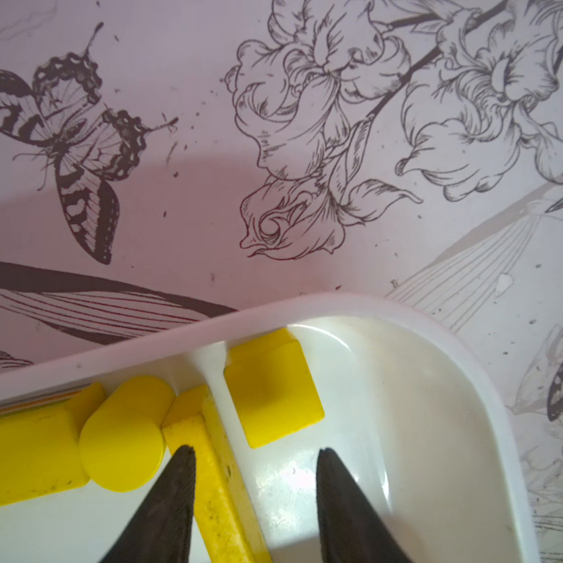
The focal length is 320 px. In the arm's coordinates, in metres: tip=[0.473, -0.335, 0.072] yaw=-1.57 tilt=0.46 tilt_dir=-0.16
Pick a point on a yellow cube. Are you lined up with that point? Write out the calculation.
Yellow cube: pixel (268, 377)
Spot straight below the gripper: (253, 429)
Error right in the picture ≈ 0.006 m
Error up in the picture ≈ 0.018 m
Picture right, in the arm's axes = (cos(yaw), sin(yaw)) = (cos(-1.57), sin(-1.57)) = (0.001, -1.000)
Picture up, in the arm's axes = (-sin(yaw), cos(yaw)) = (1.000, 0.001)
Move = error right × picture right + error up × picture up = 0.006 × (0.001, -1.000) + 0.018 × (1.000, 0.001) = (0.018, -0.006) m
Target = tip + move = (0.473, -0.335) + (0.018, -0.006) = (0.491, -0.341) m
Length of the move = √(0.018² + (-0.006)²) = 0.019 m
Lined up (within 0.02 m)? 0.019 < 0.02, so yes
